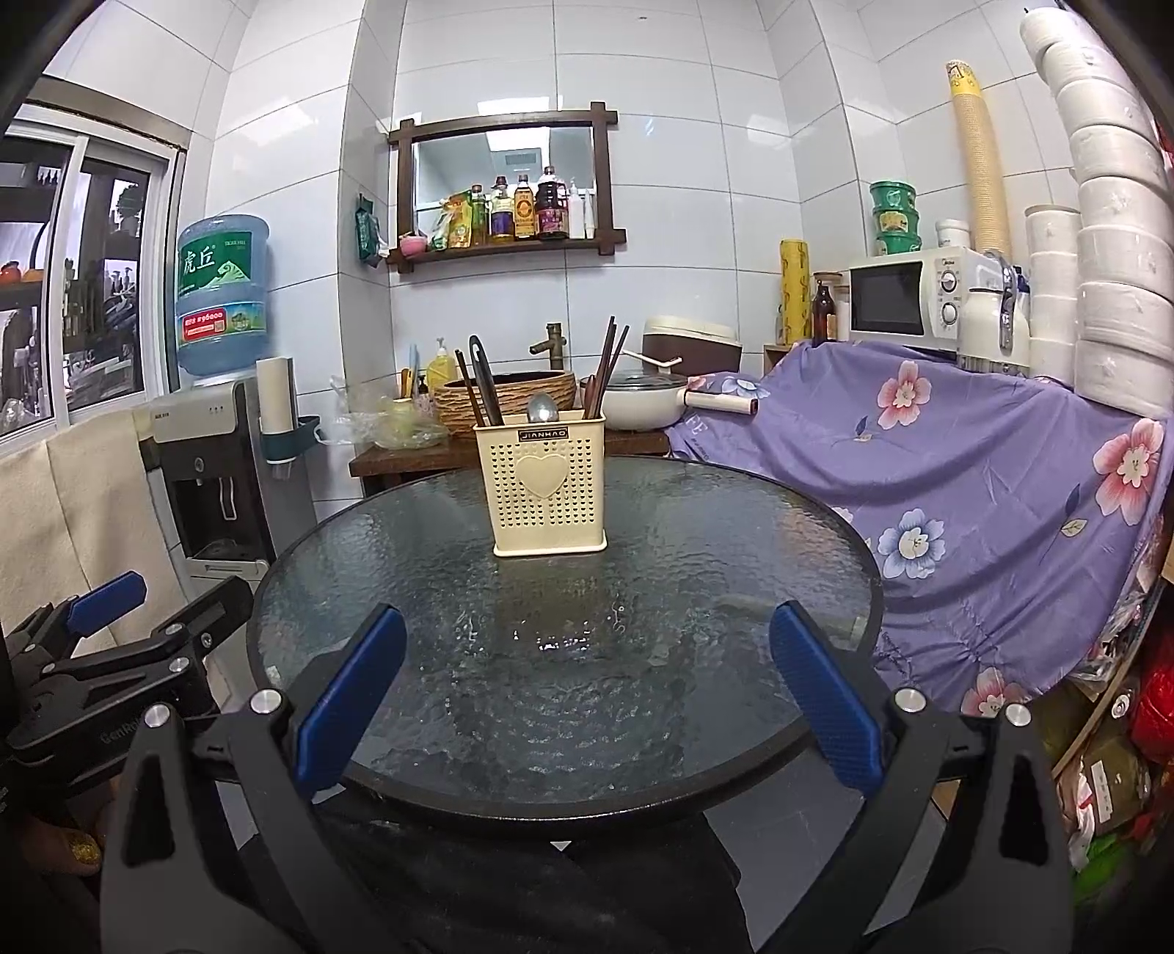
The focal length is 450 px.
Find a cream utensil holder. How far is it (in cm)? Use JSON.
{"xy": [544, 472], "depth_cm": 49.8}
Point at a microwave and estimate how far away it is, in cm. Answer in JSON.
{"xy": [907, 299], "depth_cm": 85.5}
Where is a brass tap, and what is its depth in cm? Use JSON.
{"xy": [556, 343], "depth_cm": 136.4}
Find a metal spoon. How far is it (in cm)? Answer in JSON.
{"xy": [540, 409], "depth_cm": 53.9}
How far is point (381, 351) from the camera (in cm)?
128.1
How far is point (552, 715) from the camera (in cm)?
28.7
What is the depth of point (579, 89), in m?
1.179
